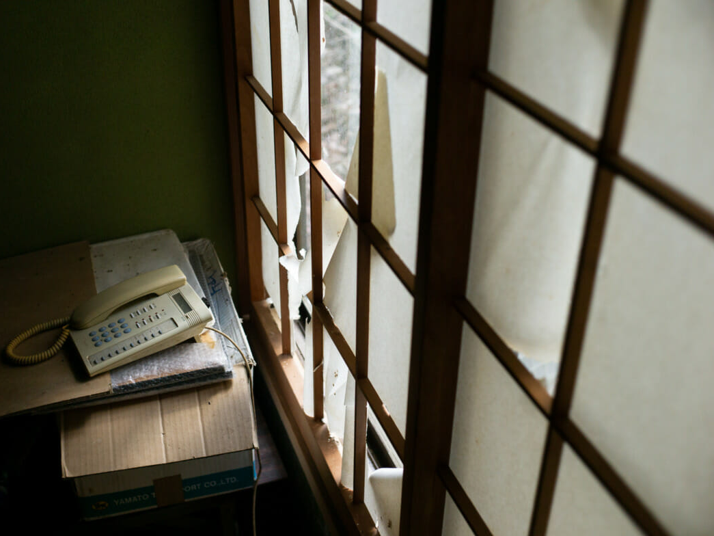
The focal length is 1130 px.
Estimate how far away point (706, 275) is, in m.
1.015
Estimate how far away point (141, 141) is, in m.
2.056
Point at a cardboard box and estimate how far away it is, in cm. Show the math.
Position in the image: (160, 448)
Edges: (62, 471), (254, 426)
Size in the image = sqrt((254 - 62)**2 + (471 - 426)**2) = 197 px
Actual size ~ 30.2 cm
Distance from the camera = focal length * actual size / size in the image = 1130 * 30.2 / 197 = 173.2 cm
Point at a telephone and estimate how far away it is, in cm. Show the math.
Position in the image: (127, 321)
Edges: (9, 357), (201, 299)
Size in the image = sqrt((201 - 9)**2 + (357 - 299)**2) = 201 px
Actual size ~ 31.8 cm
Distance from the camera = focal length * actual size / size in the image = 1130 * 31.8 / 201 = 178.8 cm
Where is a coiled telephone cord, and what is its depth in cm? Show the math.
Position in the image: (34, 332)
Edges: (8, 359), (70, 323)
Size in the image = sqrt((70 - 8)**2 + (359 - 323)**2) = 72 px
Actual size ~ 11.2 cm
Distance from the camera = focal length * actual size / size in the image = 1130 * 11.2 / 72 = 175.8 cm
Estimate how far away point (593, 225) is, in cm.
108.8
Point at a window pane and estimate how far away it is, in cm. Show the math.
Position in the image: (528, 234)
Edges: (518, 111), (550, 391)
Size in the image = sqrt((550 - 518)**2 + (391 - 111)**2) = 282 px
Actual size ~ 29.4 cm
Distance from the camera = focal length * actual size / size in the image = 1130 * 29.4 / 282 = 117.8 cm
